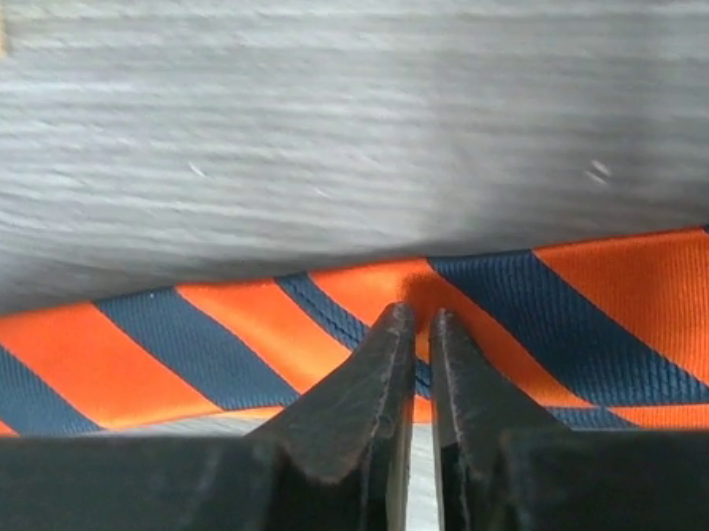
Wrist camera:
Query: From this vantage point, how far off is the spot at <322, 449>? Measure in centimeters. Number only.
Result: 7.6
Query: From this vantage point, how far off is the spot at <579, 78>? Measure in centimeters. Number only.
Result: 11.6
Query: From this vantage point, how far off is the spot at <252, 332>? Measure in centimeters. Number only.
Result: 16.8
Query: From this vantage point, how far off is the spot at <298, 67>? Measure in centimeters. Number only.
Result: 14.4
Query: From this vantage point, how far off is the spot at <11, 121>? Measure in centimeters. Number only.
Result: 19.6
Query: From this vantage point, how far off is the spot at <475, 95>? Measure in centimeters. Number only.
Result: 12.7
